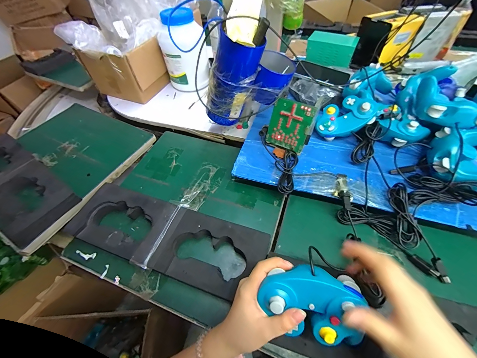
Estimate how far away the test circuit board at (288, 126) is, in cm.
45.0
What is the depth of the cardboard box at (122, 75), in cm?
70.0
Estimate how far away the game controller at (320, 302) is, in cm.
25.3
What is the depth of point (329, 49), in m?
0.689
